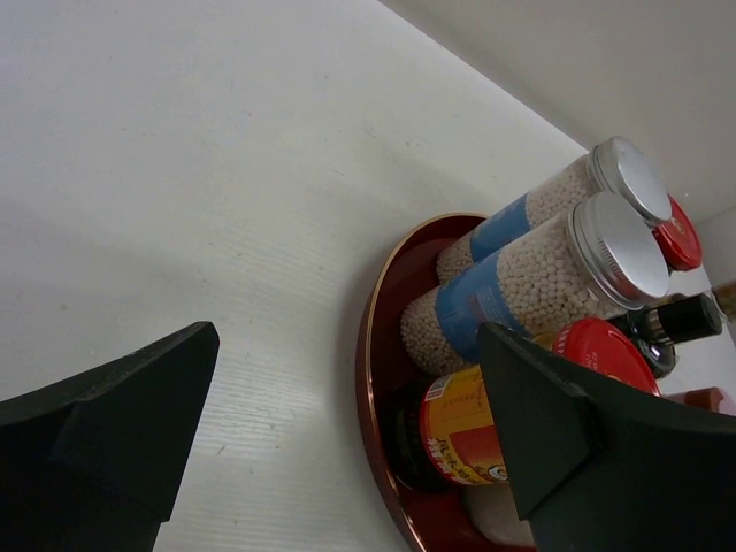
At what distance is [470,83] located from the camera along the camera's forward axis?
53.3cm

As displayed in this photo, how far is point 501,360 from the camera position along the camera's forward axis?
0.410 feet

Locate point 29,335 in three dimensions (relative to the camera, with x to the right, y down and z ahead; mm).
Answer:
(-145, 23, 194)

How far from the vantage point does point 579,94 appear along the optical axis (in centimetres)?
61.5

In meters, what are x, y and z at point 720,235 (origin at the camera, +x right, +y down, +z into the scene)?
(0.648, -0.085, 0.796)

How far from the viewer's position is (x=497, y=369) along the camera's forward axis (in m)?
0.13

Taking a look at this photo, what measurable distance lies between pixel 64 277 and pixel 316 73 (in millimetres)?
264

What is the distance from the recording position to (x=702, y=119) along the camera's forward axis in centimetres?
63.2

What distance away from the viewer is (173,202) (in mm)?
257

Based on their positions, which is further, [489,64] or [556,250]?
[489,64]

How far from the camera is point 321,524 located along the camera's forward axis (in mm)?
230

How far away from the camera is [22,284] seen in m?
0.20

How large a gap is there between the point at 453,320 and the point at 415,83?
11.88 inches

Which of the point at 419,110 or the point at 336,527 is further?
the point at 419,110

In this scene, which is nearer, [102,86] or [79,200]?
[79,200]

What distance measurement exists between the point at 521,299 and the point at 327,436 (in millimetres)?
129

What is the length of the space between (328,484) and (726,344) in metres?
0.69

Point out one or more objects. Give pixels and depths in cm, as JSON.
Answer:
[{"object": "yellow label", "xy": [466, 426], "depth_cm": 20.8}]
